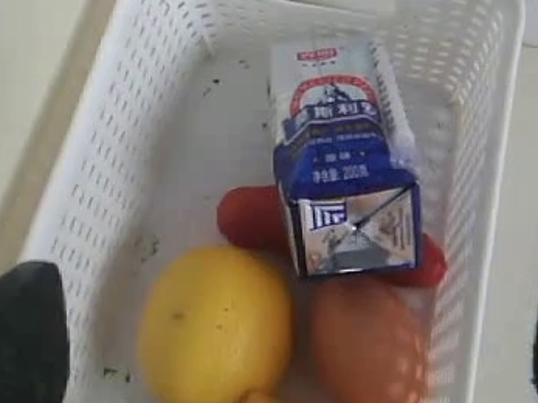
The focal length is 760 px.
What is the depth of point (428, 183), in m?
0.332
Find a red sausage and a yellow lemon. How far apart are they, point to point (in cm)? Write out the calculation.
Red sausage: pixel (248, 213), depth ≈ 30.7 cm
Yellow lemon: pixel (214, 335), depth ≈ 26.2 cm
Difference across the image ≈ 3.6 cm
Depth difference = 30.7 - 26.2 = 4.5 cm
Total distance = √(difference across the image² + depth difference²) = √(3.6² + 4.5²) = 5.8 cm
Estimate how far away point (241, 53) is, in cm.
36.4
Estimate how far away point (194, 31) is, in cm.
35.0
